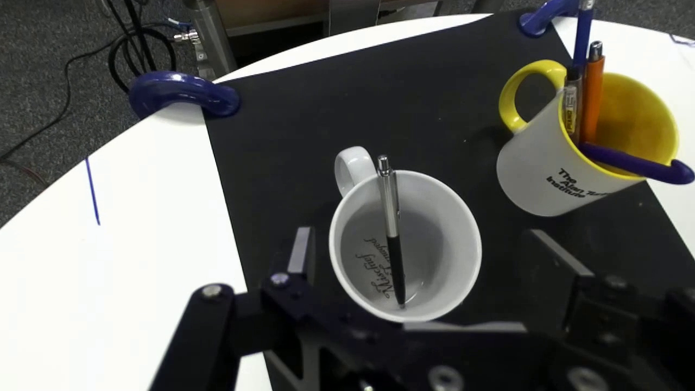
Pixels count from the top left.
From the viewpoint of this photo, the surface at [414, 298] is 27.5cm away.
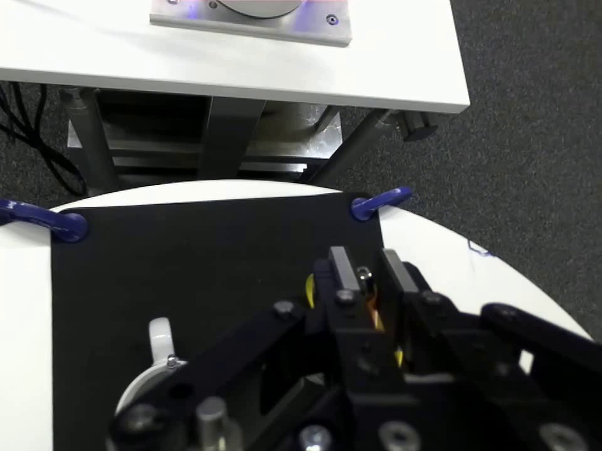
From the viewpoint of this photo, the surface at [258, 134] is 99.8cm away.
